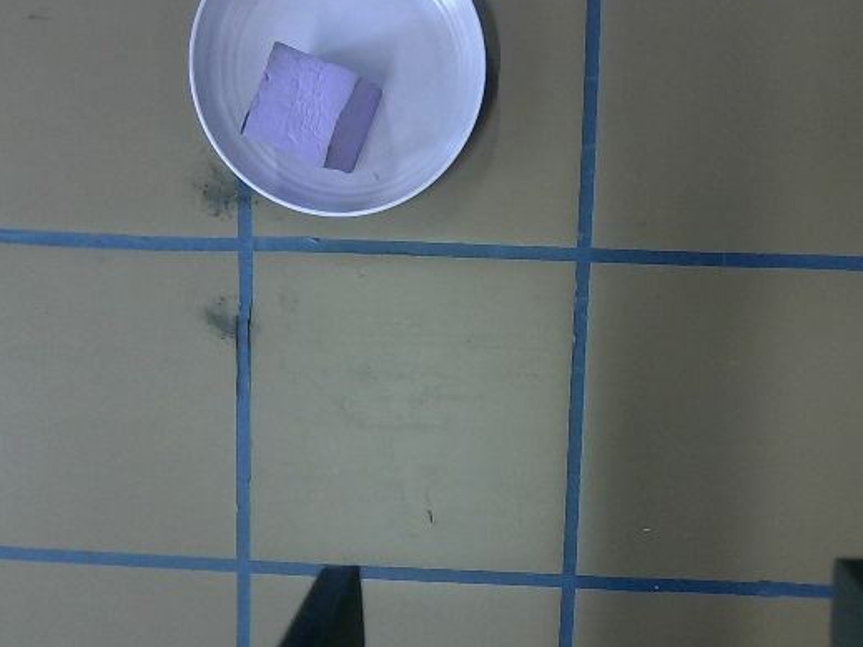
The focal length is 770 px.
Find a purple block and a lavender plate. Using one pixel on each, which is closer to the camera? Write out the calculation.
Purple block: pixel (311, 103), depth ≈ 47.5 cm
Lavender plate: pixel (419, 4), depth ≈ 52.5 cm
Comparison: 47.5 < 52.5
Closer to the camera: purple block
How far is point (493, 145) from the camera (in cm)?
53.6
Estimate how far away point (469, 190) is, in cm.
53.9
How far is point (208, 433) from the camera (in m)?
0.560
